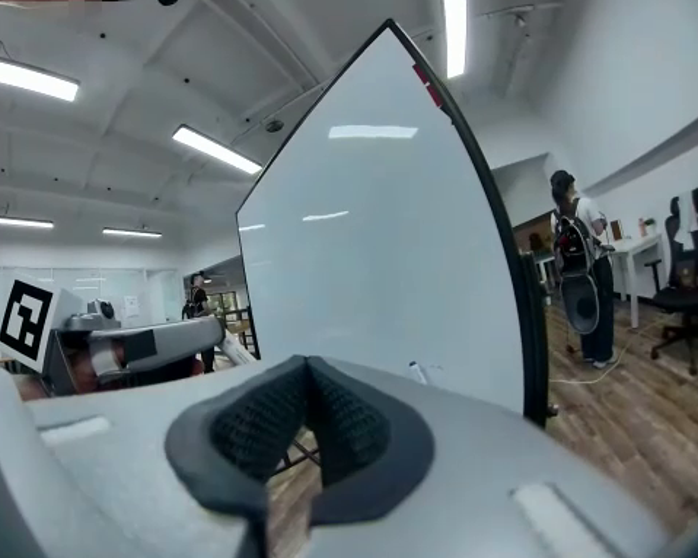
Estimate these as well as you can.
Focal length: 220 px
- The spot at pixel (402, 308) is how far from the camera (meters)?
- That's 0.472 meters.
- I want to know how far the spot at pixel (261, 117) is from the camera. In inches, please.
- I'd estimate 95.6 inches.
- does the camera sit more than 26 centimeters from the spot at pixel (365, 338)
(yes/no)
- Yes
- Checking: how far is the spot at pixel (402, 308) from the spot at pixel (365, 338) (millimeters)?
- It comes to 149 millimeters.
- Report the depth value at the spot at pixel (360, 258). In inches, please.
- Approximately 21.1 inches.
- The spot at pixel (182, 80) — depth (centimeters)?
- 143.5 centimeters or so.
